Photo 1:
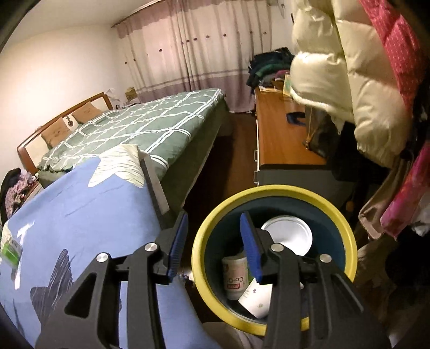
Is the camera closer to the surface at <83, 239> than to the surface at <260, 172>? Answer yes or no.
yes
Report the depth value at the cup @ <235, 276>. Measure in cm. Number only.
24.7
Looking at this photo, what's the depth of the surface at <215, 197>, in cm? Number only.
137.0
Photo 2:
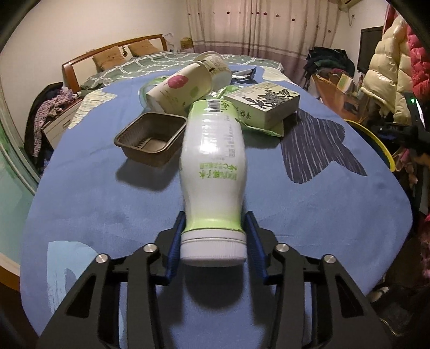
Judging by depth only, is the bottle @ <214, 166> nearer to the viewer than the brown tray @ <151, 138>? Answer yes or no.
yes
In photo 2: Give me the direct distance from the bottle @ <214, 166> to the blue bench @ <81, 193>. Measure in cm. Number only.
16.1
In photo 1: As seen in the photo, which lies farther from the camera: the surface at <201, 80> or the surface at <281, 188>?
surface at <201, 80>
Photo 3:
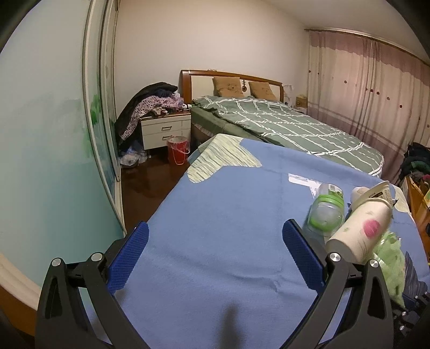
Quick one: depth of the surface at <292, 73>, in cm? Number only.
255.7
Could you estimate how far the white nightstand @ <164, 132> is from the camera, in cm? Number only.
175.7
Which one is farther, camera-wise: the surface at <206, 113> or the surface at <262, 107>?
surface at <262, 107>
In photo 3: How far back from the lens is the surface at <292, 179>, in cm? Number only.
29.5
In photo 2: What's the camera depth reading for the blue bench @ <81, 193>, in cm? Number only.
14.4
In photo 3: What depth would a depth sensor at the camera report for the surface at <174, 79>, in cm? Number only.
186.1
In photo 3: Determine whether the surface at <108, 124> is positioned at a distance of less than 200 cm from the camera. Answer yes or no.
yes
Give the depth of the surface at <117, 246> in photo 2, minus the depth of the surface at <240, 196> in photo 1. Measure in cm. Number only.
-15.7
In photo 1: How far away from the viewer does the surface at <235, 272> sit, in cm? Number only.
25.0
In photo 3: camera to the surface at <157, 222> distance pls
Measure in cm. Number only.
19.7
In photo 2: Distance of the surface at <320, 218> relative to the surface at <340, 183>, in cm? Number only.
6.6
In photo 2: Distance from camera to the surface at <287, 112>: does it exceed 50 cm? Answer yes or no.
no
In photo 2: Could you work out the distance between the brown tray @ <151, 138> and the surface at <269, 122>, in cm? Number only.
15.3
